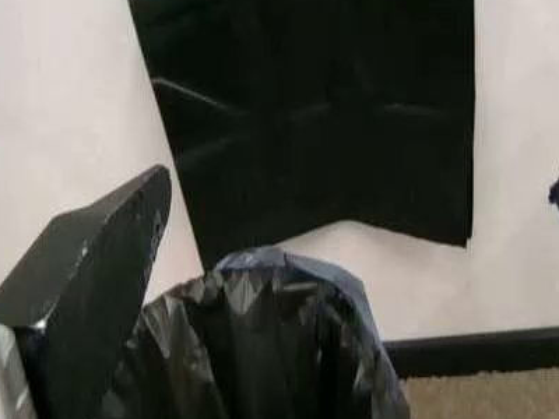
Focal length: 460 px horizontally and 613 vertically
i need the depth for the spot at pixel (125, 240)
(Unit: m)

roughly 0.098 metres

Estimate how far from the lens the spot at pixel (396, 148) is. (Unit: m)

roughly 0.437 metres

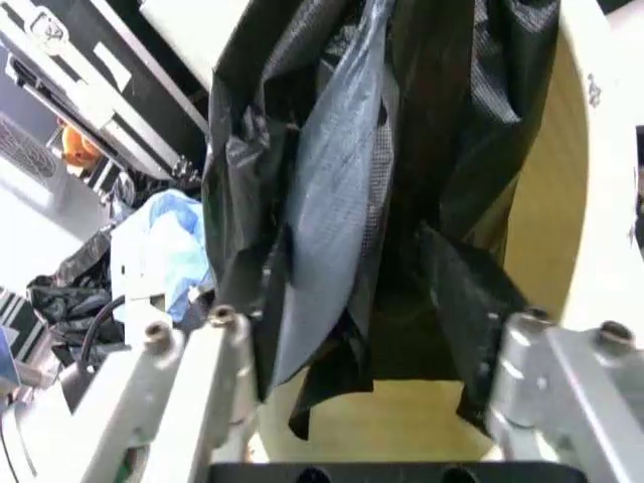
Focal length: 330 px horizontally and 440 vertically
i need the depth for the spot at pixel (143, 232)
(Unit: m)

roughly 0.757 metres

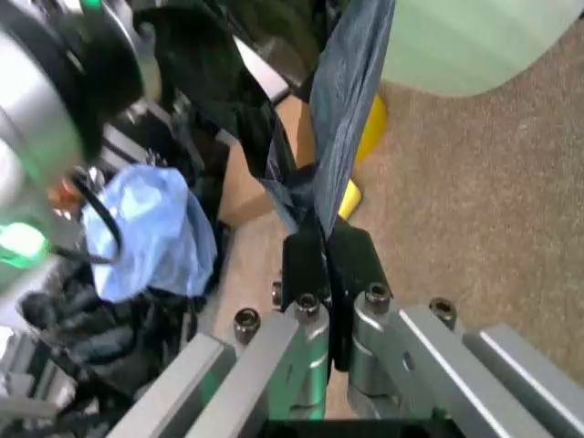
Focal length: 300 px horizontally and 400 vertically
i need the depth for the spot at pixel (508, 89)
(Unit: m)

roughly 0.405 metres

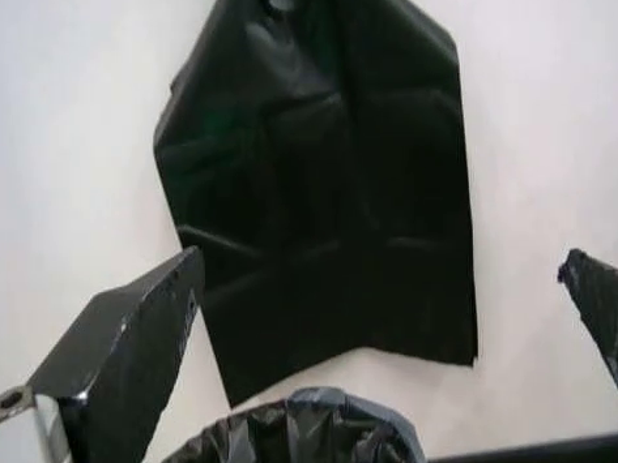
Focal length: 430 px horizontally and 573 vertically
i need the depth for the spot at pixel (439, 149)
(Unit: m)

roughly 0.392 metres

